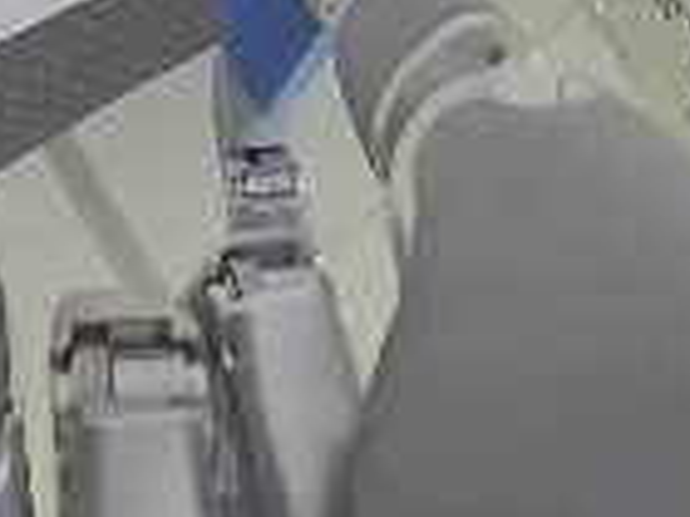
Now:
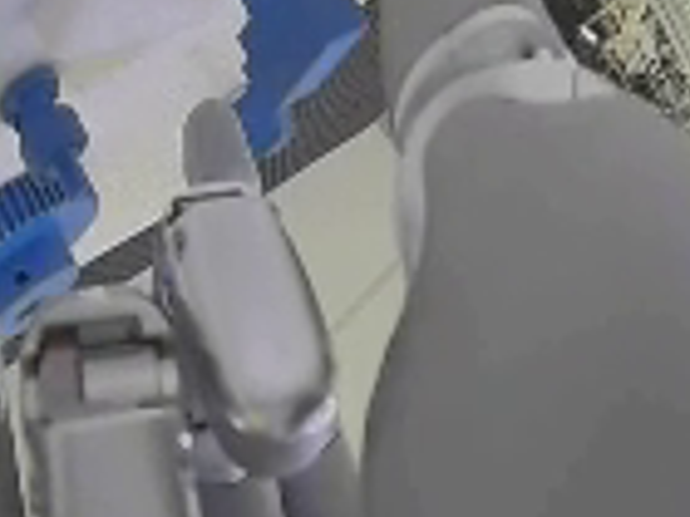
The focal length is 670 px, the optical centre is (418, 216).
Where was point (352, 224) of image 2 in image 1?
out of view
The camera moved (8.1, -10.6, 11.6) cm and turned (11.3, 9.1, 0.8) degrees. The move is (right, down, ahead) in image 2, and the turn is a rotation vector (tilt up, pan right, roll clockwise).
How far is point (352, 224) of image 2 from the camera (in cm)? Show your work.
Match in image 1: out of view, so can't triangulate
Estimated depth: about 135.9 cm
